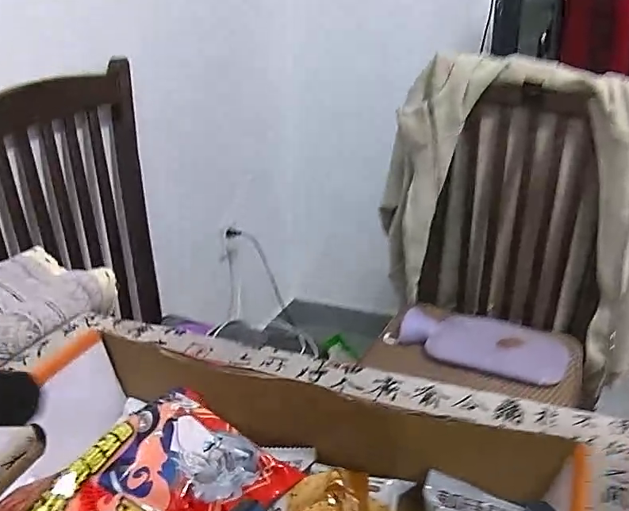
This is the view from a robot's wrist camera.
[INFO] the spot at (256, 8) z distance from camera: 149.3 cm
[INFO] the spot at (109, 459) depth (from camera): 26.8 cm
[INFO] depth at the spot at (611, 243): 98.6 cm
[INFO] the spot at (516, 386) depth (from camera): 89.6 cm
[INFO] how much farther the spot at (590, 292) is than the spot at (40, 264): 38.4 cm
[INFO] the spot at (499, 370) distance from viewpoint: 92.0 cm
